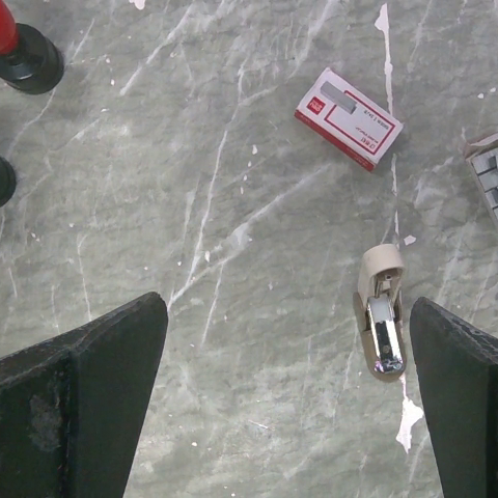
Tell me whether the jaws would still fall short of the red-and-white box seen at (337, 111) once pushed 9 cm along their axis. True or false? true
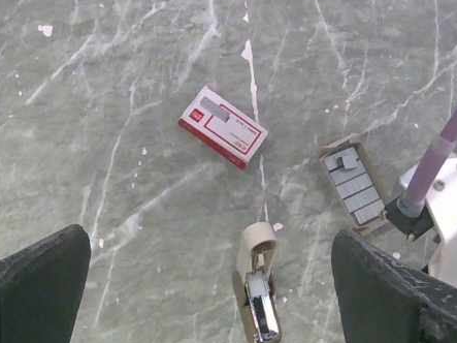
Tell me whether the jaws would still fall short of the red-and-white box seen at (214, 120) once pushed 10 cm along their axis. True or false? true
